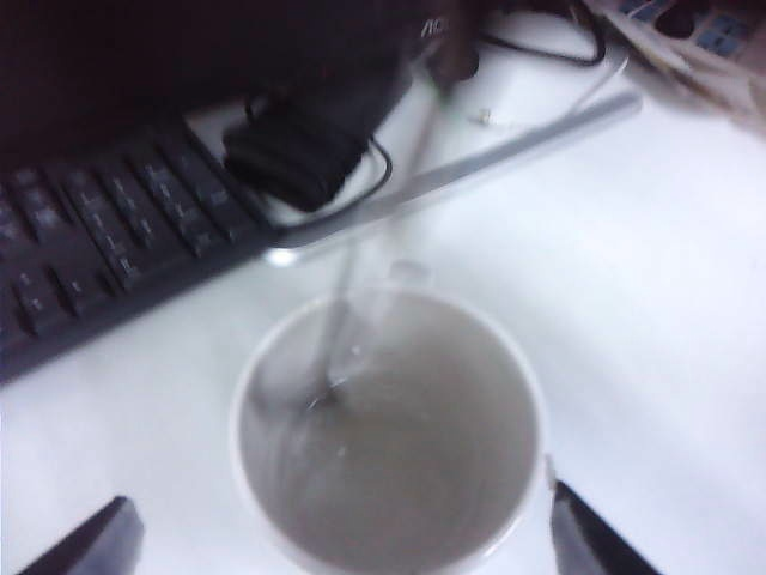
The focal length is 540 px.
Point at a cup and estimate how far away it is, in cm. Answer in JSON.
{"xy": [408, 473], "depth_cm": 24.2}
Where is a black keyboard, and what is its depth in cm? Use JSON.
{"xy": [110, 228], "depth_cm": 29.6}
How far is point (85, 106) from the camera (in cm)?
23.6
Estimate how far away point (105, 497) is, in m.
0.241
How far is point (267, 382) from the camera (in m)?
0.159
